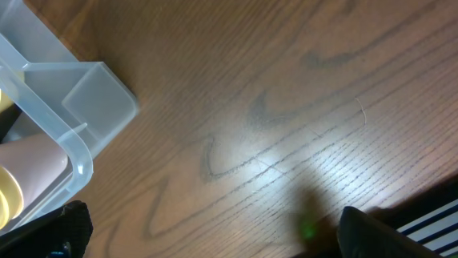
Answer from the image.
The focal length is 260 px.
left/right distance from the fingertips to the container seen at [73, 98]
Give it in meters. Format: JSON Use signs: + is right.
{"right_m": -0.163}
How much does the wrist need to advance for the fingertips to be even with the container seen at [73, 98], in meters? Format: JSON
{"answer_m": 0.219}
